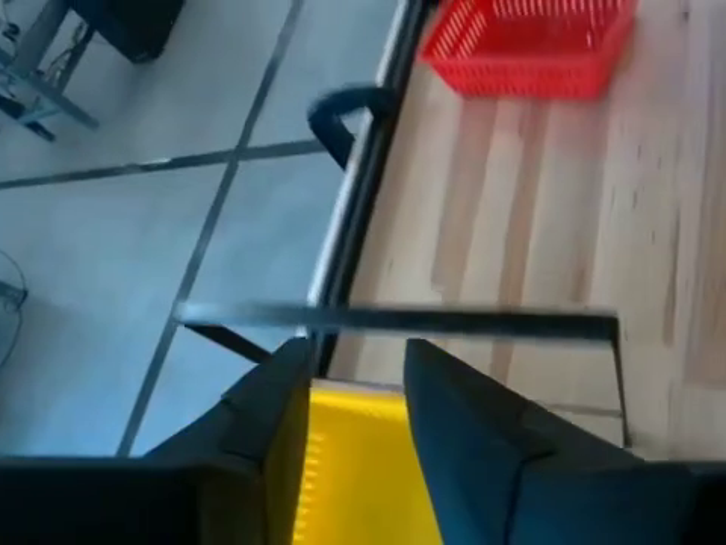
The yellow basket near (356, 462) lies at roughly 0.3m from the camera.
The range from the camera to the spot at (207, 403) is 1.6m.
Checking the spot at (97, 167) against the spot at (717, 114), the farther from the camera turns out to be the spot at (97, 167).
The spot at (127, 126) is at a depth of 2.7m.
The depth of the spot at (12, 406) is 2.1m.
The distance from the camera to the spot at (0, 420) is 2.1m.
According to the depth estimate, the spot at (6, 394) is 2.2m from the camera.
